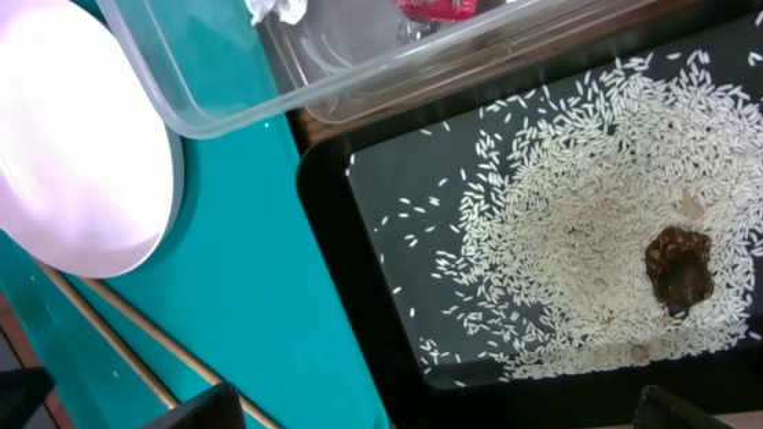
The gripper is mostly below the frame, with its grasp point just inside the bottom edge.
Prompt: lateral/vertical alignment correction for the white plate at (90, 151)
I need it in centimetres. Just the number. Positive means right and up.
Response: [-24.2, 0.3]

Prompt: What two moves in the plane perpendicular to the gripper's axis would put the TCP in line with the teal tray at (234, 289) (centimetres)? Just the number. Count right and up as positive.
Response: [-14.6, -9.0]

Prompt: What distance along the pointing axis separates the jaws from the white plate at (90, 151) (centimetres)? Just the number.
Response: 23.3

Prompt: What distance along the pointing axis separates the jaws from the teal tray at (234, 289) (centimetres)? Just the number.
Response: 20.4

